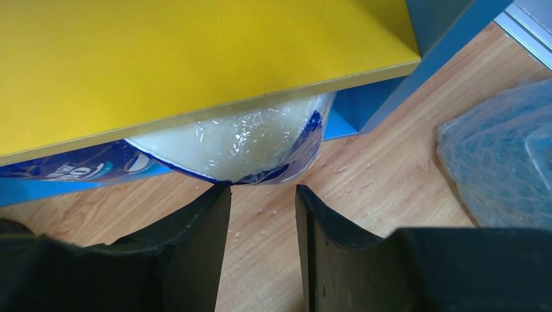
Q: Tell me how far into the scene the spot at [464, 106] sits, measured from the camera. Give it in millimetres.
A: 220 millimetres from the camera.
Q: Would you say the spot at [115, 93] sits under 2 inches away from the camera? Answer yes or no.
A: no
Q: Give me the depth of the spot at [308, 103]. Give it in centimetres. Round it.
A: I'd estimate 11 centimetres.
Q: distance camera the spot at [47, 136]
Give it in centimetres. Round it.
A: That's 11 centimetres.
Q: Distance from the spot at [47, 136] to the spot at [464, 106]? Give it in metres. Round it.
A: Estimated: 0.27 metres.
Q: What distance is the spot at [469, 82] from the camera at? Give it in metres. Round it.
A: Approximately 0.22 metres.
